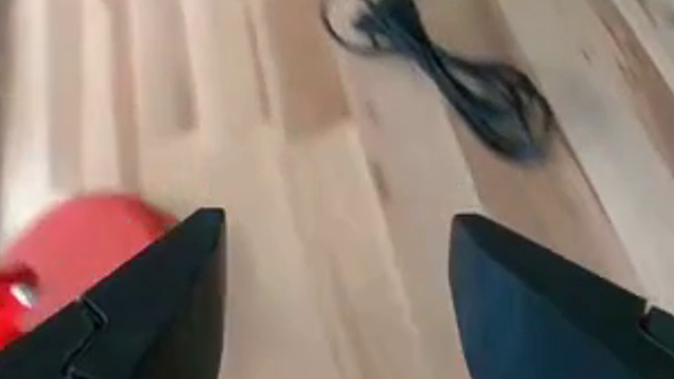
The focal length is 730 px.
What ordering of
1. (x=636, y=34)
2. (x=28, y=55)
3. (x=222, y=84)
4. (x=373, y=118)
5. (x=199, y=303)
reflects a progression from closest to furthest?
(x=199, y=303), (x=636, y=34), (x=373, y=118), (x=222, y=84), (x=28, y=55)

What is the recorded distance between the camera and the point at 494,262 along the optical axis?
0.091 m

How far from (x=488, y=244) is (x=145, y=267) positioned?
0.142ft

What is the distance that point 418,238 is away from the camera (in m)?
0.342

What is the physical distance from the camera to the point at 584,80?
1.103ft

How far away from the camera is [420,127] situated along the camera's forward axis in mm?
366

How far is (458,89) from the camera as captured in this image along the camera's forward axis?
345mm

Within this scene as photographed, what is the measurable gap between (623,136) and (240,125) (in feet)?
0.678

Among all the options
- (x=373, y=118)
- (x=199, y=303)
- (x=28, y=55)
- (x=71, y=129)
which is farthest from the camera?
(x=28, y=55)

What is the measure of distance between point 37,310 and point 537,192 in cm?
26.7

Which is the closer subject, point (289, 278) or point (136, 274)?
point (136, 274)

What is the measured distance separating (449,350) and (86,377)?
266 millimetres

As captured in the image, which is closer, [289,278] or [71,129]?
[289,278]

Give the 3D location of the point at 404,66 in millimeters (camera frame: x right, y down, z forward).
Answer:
(35, -65, 386)

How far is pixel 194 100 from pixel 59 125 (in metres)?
0.122

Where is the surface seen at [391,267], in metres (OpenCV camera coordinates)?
(0.024, 0.035, 0.341)

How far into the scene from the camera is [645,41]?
33.1cm

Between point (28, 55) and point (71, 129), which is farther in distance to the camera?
point (28, 55)

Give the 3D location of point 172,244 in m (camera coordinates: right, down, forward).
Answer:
(-0.021, 0.007, 0.094)

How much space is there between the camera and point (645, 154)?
311mm

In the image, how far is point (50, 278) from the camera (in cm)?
39.8

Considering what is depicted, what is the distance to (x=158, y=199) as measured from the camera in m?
0.426

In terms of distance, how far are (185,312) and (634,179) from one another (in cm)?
27.1
